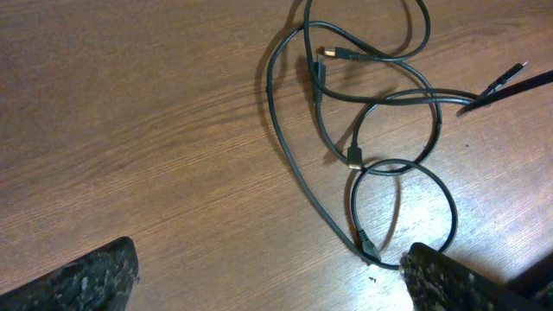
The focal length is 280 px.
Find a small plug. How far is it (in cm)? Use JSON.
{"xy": [354, 150], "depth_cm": 32.0}
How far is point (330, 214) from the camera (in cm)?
30.8
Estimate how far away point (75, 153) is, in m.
0.257
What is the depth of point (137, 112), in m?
0.274
